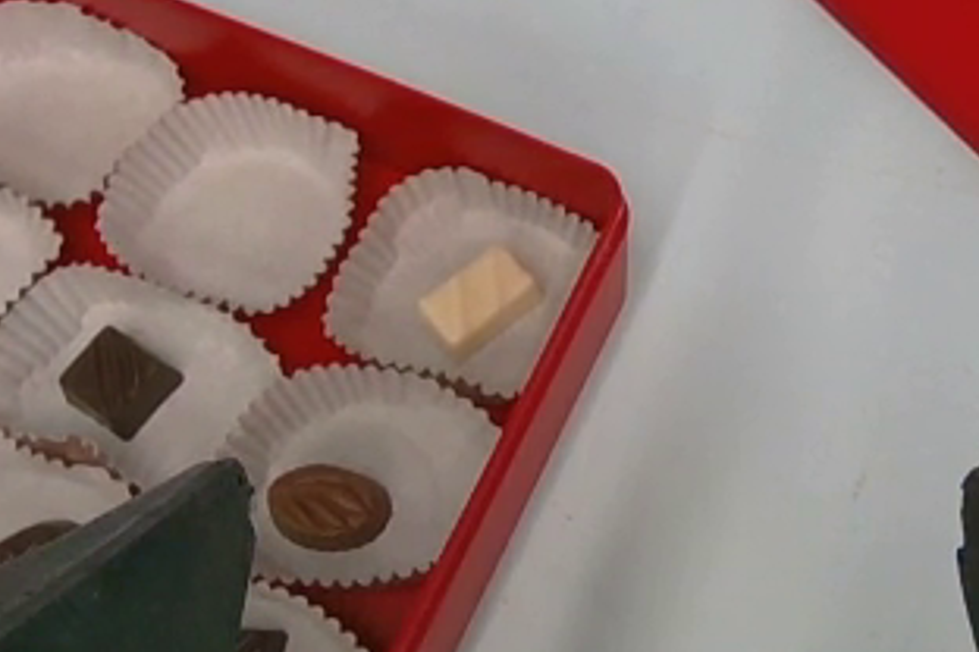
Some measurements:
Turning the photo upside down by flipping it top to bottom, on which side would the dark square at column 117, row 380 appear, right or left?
left
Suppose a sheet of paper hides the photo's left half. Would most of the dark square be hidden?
yes
